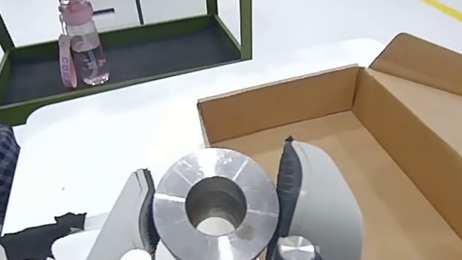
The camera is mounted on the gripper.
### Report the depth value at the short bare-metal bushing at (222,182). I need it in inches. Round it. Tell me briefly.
About 5 inches from the camera.

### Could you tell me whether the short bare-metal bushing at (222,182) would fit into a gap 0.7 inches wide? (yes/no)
No

